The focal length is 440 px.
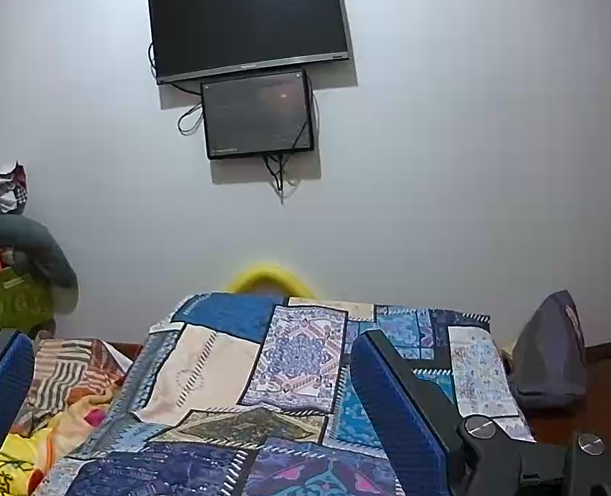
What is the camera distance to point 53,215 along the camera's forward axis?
5.581 ft

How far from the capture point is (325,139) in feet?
5.107

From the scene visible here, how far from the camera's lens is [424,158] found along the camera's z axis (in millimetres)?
1542

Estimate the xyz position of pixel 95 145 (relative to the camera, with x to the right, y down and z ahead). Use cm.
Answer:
(-85.4, -42.7, 162.3)

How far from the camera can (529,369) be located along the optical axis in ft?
4.691

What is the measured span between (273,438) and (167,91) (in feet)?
4.607

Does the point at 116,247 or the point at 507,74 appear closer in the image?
the point at 507,74

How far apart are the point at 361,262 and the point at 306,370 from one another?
861 millimetres

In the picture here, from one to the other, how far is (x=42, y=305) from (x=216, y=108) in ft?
3.759

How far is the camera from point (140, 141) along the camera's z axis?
1.609 meters

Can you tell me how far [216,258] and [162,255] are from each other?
224 mm

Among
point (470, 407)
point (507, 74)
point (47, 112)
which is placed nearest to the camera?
point (470, 407)

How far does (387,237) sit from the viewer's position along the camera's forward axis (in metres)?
1.617

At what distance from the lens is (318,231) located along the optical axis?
1.635 meters

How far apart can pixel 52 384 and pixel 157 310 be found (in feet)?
2.586

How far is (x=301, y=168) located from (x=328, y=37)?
1.594 feet

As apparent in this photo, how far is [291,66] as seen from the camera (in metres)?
1.458

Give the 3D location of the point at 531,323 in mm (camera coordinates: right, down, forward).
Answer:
(915, 301, 1562)

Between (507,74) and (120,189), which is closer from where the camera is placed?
(507,74)

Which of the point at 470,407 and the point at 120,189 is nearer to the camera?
the point at 470,407

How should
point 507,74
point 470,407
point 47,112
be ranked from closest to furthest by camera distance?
point 470,407, point 507,74, point 47,112

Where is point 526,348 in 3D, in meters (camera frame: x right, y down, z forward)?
(0.872, 0.380, 1.506)

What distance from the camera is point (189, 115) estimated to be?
1.573 m
